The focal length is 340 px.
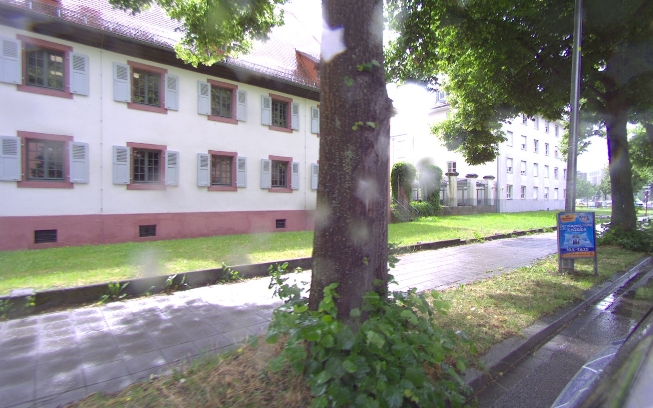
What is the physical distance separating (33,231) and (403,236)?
41.3ft

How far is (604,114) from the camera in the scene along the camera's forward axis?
1088cm

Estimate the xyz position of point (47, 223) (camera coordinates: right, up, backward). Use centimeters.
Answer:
(-913, -75, -1121)

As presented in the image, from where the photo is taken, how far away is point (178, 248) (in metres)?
9.44

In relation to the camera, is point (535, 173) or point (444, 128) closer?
point (444, 128)

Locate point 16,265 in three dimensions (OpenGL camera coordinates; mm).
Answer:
(-6320, -1290, -6981)

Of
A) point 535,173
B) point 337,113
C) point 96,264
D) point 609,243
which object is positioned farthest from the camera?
point 535,173

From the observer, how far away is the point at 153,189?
13.3 m

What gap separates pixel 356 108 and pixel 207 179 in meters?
13.1

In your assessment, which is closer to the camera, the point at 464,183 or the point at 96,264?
the point at 96,264

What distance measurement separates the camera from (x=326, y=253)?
8.43 meters

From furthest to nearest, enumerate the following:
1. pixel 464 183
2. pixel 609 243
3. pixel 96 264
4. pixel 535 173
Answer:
pixel 535 173, pixel 464 183, pixel 609 243, pixel 96 264

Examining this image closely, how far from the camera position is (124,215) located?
498 inches

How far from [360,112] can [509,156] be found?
3777cm

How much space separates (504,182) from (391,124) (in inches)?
1403

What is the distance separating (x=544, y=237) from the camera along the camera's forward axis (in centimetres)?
1318

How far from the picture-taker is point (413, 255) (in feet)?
27.9

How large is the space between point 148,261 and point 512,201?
3633cm

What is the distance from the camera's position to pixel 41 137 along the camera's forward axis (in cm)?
1115

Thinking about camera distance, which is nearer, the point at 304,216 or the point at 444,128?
the point at 444,128

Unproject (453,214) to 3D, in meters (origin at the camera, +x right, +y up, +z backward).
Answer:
(10.74, -1.08, -27.53)

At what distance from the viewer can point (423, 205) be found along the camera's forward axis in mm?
24732

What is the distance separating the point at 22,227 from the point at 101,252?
4.52 meters
